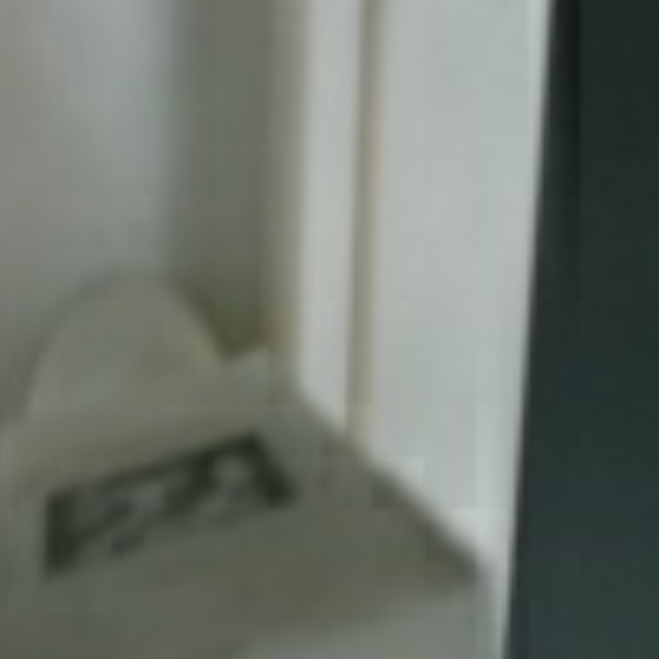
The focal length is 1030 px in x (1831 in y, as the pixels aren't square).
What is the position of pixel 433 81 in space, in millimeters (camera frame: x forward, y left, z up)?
(129, -13, 17)

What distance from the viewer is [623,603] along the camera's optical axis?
0.181 metres

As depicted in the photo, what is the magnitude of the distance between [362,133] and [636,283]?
64 millimetres

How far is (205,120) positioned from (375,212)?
33 millimetres

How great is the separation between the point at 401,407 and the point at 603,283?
5.2 centimetres

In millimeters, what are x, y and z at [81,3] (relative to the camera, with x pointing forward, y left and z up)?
(145, 35, 26)

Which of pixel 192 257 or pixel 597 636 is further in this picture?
pixel 597 636

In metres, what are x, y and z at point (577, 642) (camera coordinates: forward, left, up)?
(0.180, -0.042, -0.030)

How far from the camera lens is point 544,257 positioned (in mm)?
168

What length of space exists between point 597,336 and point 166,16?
0.076 m

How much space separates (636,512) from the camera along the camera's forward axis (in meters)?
0.179

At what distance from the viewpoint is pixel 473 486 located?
13.8 centimetres

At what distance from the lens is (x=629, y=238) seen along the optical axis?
0.172 meters

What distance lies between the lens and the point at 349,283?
13.0 cm

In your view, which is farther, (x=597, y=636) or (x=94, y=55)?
(x=597, y=636)

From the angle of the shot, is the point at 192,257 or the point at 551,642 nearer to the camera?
the point at 192,257

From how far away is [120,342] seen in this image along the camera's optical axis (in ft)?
0.499

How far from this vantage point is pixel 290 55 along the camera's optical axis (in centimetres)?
12.9

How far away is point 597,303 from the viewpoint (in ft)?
0.563
